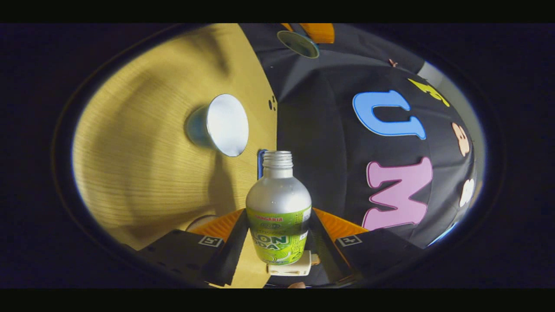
Between pixel (190, 141) and pixel (311, 88), the one more in the foreground is pixel (190, 141).
Between pixel (283, 201) and pixel (295, 134), the one more in the foreground is pixel (283, 201).
The camera sees pixel (312, 109) at a depth of 51.7cm.
From the lens, pixel (289, 99) is about 57.2cm away.
Pixel (190, 141) lies at a distance from pixel (289, 99) of about 58.5cm.
Pixel (328, 88) is at a depth of 48.6cm.
Going straight from pixel (311, 88) to pixel (312, 109) covers 14.8cm.
